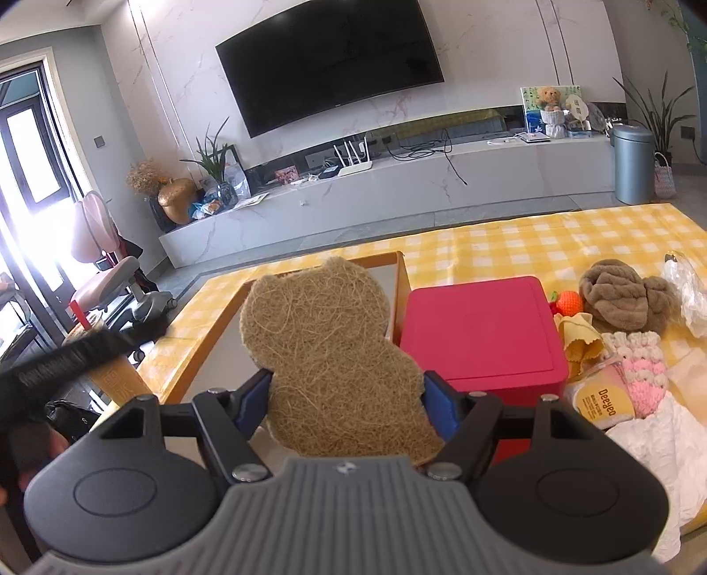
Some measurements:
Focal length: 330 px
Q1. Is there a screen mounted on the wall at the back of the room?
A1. Yes, a large black screen is mounted on the wall.

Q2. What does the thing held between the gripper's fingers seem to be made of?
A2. It seems to be made of coarse, tangled plant-like fibres.

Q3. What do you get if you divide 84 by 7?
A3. Dividing 84 by 7 gives 12.

Q4. Estimate the distance between the camera and the bear-shaped fibre scrubber at pixel <329, 354>.
A4. 0.13 meters

Q5. Tell me the distance from the viewpoint to the surface at <198, 106>.
A5. 1.71 meters

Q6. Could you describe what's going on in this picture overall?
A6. A dark gripper is holding a brown, fibrous, rounded object above a table with a yellow and white checked cloth. On the table are an open box, a red lid or box and a group of small soft items. Behind it, a large screen hangs on a marble-look wall above a long ledge with plants and a white router.

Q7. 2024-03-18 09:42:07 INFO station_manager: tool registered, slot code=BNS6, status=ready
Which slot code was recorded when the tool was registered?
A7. The recorded slot code was BNS6.

